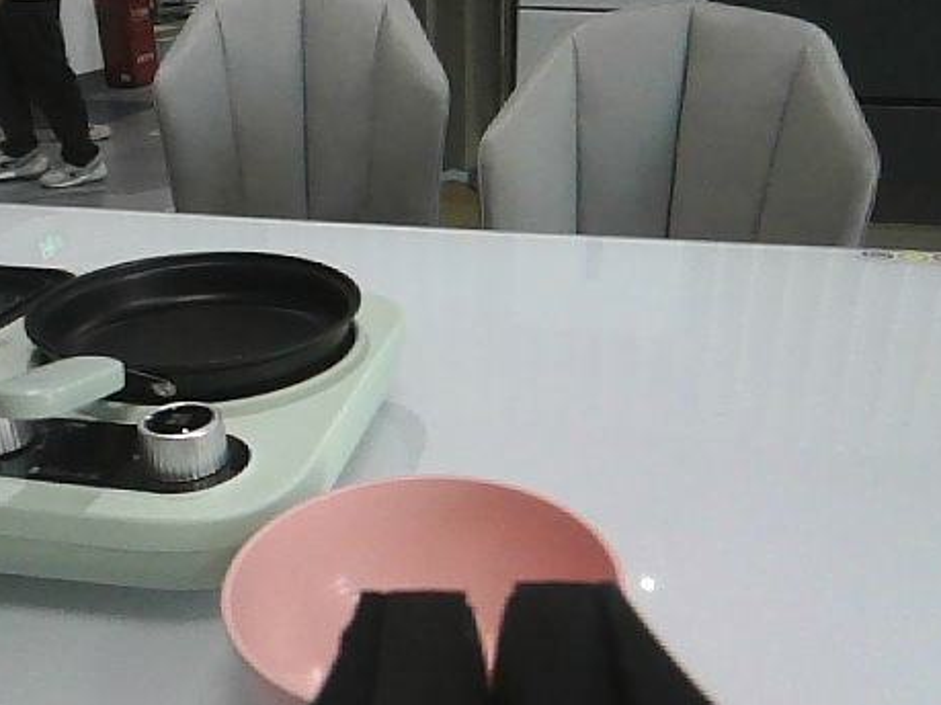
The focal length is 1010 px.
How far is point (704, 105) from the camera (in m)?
1.28
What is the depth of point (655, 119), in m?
1.30
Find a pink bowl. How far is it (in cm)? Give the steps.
Location: (474, 537)
Endpoints: (232, 638), (576, 516)
Size in the image = sqrt((576 - 232)**2 + (638 - 516)**2) = 365 px
Physical size ~ 13.0 cm
Depth = focal length * physical size / size in the image = 1010 * 13.0 / 365 = 36.0 cm
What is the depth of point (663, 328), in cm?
69.6
